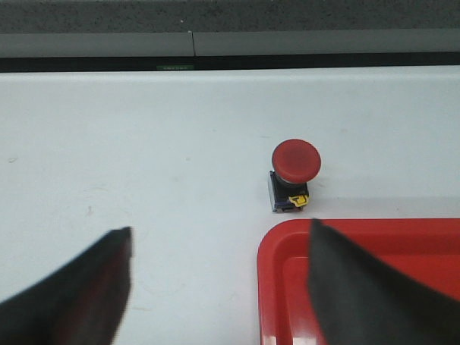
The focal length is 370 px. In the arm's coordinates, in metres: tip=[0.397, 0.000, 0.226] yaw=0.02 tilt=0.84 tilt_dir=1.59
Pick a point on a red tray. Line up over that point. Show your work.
Red tray: pixel (422, 246)
Going straight down, the gripper lands at: (207, 328)
Offset right in the image ~ 0.169 m
Offset up in the image ~ 0.062 m
Image right, in the arm's axes = (cos(yaw), sin(yaw)) = (cos(0.02), sin(0.02)) = (1.000, 0.020)
Image up, in the arm's axes = (-sin(yaw), cos(yaw)) = (-0.020, 1.000)
Move = offset right * image right + offset up * image up = 0.169 * (1.000, 0.020) + 0.062 * (-0.020, 1.000) = (0.168, 0.065) m
Target = tip + move = (0.397, 0.000) + (0.168, 0.065) = (0.565, 0.065) m
Distance to move = sqrt(0.168**2 + 0.065**2) = 0.180 m
Lined up before the move (within 0.02 m)? 0.180 >= 0.02, so no
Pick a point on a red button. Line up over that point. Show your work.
Red button: pixel (297, 162)
Going straight down, the gripper lands at: (207, 328)
Offset right in the image ~ 0.063 m
Offset up in the image ~ 0.111 m
Image right, in the arm's axes = (cos(yaw), sin(yaw)) = (cos(0.02), sin(0.02)) = (1.000, 0.020)
Image up, in the arm's axes = (-sin(yaw), cos(yaw)) = (-0.020, 1.000)
Move = offset right * image right + offset up * image up = 0.063 * (1.000, 0.020) + 0.111 * (-0.020, 1.000) = (0.061, 0.112) m
Target = tip + move = (0.397, 0.000) + (0.061, 0.112) = (0.458, 0.112) m
Distance to move = sqrt(0.061**2 + 0.112**2) = 0.128 m
Lined up before the move (within 0.02 m)? 0.128 >= 0.02, so no
